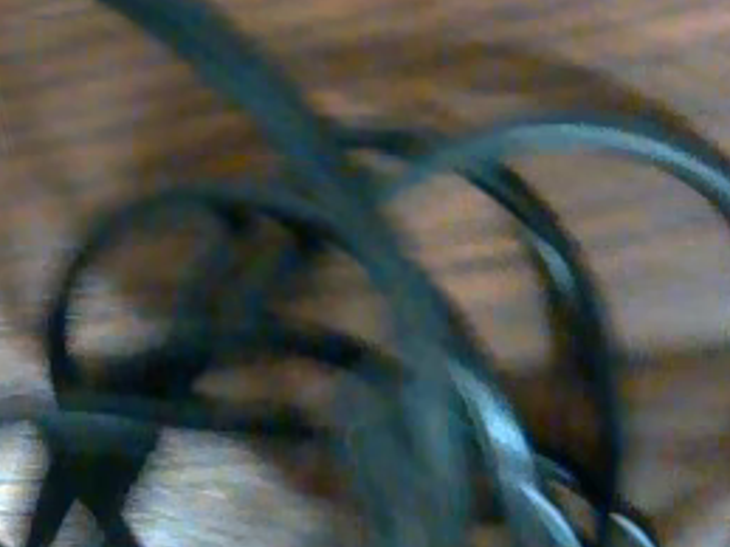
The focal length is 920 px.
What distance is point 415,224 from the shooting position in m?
0.104

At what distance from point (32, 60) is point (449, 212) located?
0.050m

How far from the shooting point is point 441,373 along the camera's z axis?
0.345 ft

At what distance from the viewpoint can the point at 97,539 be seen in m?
0.121

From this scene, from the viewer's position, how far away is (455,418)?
0.107 metres

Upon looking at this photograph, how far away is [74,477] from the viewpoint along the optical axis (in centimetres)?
11.8

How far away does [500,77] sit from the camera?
99mm

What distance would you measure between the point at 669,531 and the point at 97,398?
7.1 centimetres

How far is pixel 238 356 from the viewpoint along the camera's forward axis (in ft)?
0.364

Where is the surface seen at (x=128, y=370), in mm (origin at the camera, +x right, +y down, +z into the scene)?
(-30, 12, 113)

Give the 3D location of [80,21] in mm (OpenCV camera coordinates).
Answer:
(-31, -28, 98)

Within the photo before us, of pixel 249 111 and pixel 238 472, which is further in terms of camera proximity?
pixel 238 472

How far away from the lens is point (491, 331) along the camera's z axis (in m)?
0.108

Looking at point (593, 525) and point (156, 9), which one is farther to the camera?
point (593, 525)

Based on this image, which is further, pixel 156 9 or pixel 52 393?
pixel 52 393

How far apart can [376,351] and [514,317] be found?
1.6 centimetres

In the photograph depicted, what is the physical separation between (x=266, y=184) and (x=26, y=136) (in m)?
0.029

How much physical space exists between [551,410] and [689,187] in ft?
0.094

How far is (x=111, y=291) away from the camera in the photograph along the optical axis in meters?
0.109

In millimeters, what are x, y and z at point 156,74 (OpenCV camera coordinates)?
(-23, -22, 100)
